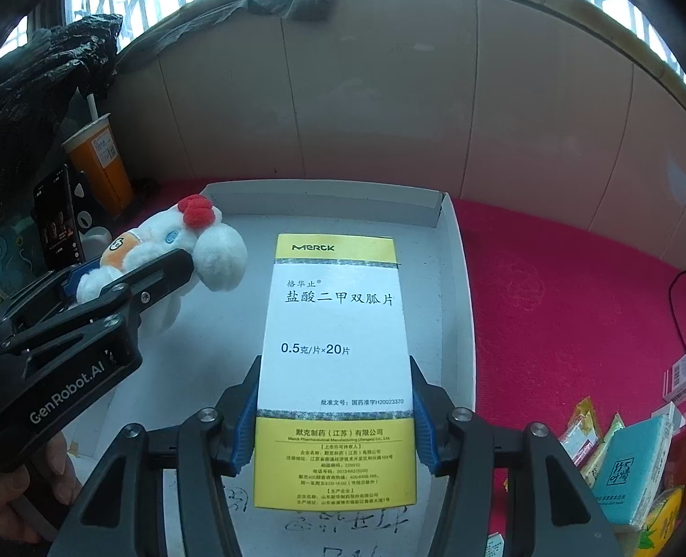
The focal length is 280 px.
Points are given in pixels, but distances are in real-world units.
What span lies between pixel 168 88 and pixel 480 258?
45.6 cm

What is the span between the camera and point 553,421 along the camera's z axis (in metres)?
0.131

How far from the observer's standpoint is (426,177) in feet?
0.992

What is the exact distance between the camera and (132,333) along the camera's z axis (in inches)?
2.94

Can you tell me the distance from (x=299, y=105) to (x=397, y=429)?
0.323 metres

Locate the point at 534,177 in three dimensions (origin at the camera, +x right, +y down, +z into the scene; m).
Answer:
(0.226, -0.120, 0.252)

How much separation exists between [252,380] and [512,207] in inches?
13.25

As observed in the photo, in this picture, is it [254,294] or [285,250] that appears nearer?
[285,250]

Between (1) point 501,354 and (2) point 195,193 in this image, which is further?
(2) point 195,193

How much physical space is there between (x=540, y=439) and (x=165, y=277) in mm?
159

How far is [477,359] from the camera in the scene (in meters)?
0.173

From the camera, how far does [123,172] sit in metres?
0.305

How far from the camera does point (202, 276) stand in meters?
0.126

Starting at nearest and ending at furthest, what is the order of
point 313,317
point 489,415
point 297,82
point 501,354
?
1. point 313,317
2. point 489,415
3. point 501,354
4. point 297,82

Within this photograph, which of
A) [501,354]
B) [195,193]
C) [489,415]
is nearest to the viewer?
[489,415]

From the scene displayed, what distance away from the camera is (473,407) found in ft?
0.374

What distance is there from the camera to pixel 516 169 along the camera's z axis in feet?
0.834

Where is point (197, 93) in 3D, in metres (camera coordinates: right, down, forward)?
(-0.192, -0.253, 0.272)

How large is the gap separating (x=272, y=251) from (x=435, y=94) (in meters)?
0.232

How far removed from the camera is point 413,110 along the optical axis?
24.8cm

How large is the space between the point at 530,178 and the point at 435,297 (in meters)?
0.205

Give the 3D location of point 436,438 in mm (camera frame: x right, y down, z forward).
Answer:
(29, 48, 70)
